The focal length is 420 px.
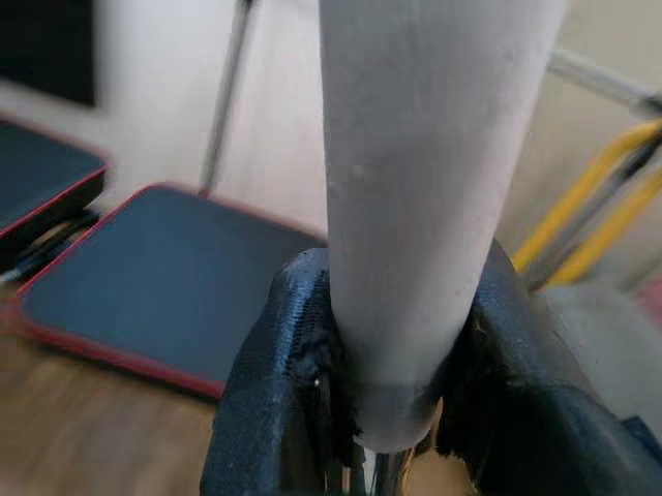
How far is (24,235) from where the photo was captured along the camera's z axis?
0.45m

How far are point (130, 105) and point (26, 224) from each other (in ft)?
1.50

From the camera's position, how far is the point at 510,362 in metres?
0.06

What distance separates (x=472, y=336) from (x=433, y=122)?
1.29 inches

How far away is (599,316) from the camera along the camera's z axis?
826 mm

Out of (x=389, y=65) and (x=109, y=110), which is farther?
(x=109, y=110)

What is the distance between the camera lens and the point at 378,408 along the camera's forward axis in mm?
69

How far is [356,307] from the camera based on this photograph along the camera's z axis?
2.37 inches

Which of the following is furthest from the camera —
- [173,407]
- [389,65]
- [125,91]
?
[125,91]

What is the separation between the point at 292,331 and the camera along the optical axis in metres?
0.07

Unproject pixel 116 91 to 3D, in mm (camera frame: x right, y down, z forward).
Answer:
(-418, -299, 806)

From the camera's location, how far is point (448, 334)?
0.06 m

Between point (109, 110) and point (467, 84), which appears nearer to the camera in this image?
point (467, 84)

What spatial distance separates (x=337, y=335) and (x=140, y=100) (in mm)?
886

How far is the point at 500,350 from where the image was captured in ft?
0.20

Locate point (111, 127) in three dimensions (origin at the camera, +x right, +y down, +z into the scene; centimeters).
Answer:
(-44.6, -23.8, 83.9)

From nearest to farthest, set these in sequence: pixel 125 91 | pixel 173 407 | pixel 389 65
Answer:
pixel 389 65, pixel 173 407, pixel 125 91

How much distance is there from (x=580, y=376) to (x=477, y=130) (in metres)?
0.04

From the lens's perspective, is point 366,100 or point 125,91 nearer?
point 366,100

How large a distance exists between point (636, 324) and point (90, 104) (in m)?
1.15

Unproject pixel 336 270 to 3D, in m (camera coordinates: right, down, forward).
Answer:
(0.001, 0.004, 0.060)

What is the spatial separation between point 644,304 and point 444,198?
1038 millimetres

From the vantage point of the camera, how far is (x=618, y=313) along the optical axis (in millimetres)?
839
